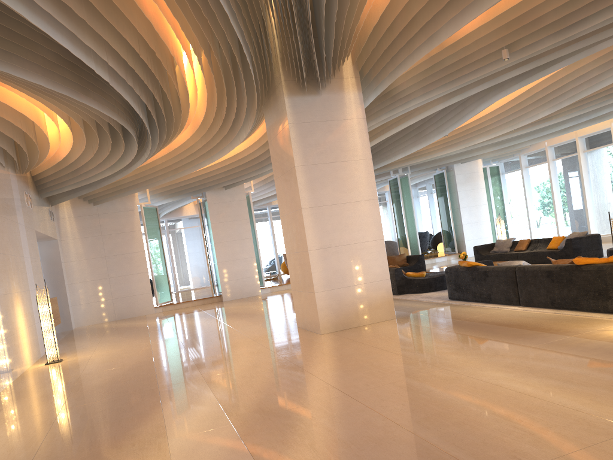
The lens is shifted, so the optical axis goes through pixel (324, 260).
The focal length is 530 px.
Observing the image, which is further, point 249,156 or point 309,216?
point 249,156

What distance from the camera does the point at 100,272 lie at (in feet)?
52.4

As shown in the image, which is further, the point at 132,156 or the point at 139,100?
the point at 132,156

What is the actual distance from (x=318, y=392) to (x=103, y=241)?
13140 millimetres

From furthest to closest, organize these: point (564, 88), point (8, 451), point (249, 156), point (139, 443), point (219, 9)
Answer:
point (249, 156) > point (564, 88) > point (219, 9) > point (8, 451) > point (139, 443)

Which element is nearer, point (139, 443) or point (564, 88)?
point (139, 443)

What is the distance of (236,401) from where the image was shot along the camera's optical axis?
490 centimetres

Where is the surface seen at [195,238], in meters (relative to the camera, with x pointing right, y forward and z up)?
(-5.89, 24.15, 1.00)

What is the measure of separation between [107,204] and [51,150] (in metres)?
5.09

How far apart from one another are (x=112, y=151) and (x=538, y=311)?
27.9 feet

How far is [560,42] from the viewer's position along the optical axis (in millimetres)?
7227

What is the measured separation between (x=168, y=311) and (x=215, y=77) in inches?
358

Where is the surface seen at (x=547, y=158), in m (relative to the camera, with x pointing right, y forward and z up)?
(7.83, 18.69, 3.60)

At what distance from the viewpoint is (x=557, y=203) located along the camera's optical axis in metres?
18.7

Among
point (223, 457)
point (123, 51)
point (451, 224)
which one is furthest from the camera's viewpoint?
point (451, 224)

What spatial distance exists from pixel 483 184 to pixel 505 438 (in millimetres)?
18212

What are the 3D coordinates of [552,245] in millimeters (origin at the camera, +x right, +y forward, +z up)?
(5676, 13219, 383)

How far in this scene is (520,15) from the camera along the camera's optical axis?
6984 mm

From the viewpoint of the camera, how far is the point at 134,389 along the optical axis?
6105mm

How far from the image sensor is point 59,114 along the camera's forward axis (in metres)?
8.33

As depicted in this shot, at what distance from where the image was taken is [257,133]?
39.8 feet

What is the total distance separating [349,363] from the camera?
5703mm

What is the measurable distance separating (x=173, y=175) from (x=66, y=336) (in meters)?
4.89
